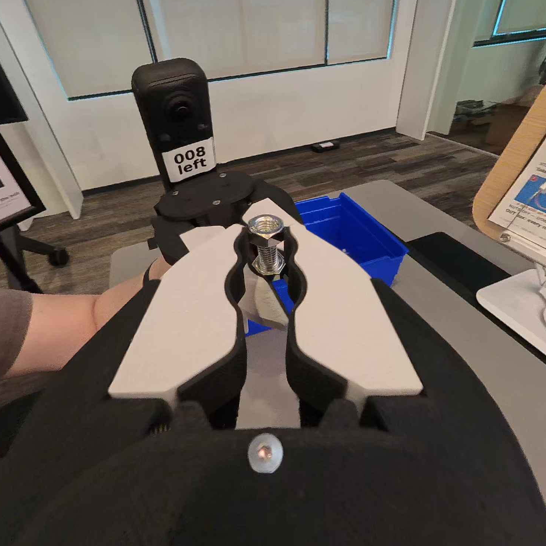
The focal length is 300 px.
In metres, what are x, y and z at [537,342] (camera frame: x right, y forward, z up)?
(0.375, 0.442, -0.095)

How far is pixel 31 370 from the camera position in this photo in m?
0.390

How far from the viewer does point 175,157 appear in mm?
209

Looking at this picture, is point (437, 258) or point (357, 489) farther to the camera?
point (437, 258)

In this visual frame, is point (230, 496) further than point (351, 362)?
No

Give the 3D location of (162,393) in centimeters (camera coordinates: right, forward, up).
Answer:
(-2.4, 6.6, -2.5)

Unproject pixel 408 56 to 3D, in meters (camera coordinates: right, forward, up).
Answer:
(1.382, 2.867, 2.230)

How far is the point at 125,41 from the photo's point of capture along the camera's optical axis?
6.856 ft

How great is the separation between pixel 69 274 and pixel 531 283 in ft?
6.826

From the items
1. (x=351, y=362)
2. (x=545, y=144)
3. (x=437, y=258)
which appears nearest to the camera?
(x=351, y=362)

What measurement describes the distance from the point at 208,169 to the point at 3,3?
2.752 meters

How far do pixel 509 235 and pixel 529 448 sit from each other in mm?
249

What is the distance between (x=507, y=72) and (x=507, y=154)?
4.594 m

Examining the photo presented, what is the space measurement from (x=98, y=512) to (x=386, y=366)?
0.192 ft

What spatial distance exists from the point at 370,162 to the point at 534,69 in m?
2.961

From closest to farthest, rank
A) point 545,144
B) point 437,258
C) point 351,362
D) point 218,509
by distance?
point 218,509, point 351,362, point 545,144, point 437,258

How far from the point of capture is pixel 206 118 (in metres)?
0.196

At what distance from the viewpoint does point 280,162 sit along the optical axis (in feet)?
9.495

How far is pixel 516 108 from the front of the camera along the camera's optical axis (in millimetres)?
2671

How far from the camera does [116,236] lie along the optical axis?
205.1cm

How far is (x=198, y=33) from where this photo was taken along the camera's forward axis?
222.0 centimetres

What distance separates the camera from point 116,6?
1.954 m
